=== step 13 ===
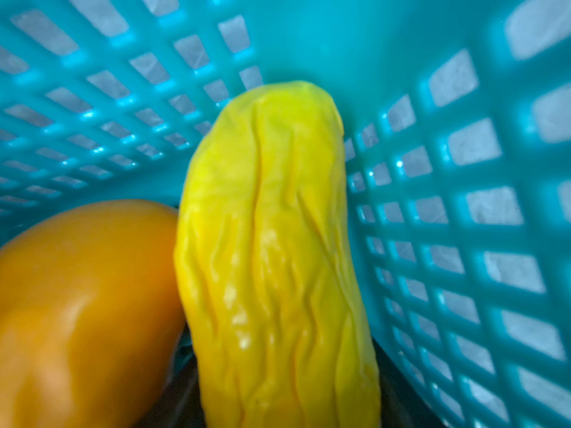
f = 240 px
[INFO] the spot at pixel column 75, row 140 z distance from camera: 10 cm.
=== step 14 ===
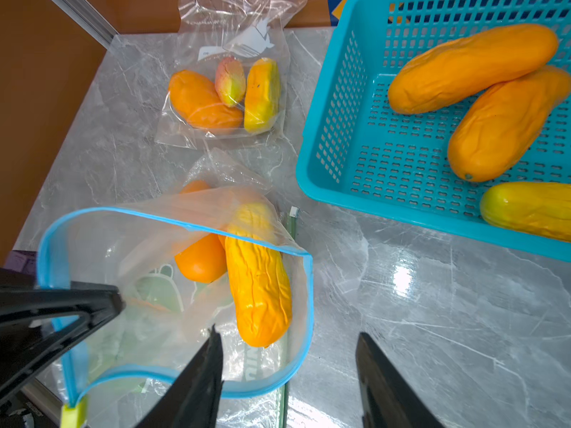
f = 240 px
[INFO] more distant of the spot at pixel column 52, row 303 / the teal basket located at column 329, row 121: The teal basket located at column 329, row 121.
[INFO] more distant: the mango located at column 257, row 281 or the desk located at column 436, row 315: The desk.
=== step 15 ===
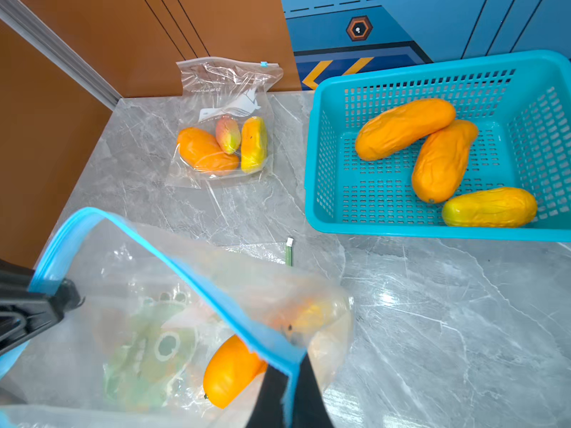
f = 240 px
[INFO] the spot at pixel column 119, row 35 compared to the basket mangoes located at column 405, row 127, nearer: The basket mangoes located at column 405, row 127.
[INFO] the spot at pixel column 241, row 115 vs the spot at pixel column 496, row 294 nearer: The spot at pixel column 496, row 294.
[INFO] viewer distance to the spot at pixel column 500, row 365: 32 cm.
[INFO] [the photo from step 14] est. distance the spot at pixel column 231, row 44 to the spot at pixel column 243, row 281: 36 cm.
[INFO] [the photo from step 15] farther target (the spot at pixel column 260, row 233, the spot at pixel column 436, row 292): The spot at pixel column 260, row 233.
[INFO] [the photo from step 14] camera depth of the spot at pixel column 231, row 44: 38 cm.
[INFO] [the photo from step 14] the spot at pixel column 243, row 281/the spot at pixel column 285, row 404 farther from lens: The spot at pixel column 285, row 404.
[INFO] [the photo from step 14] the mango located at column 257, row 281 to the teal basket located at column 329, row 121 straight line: 19 cm.
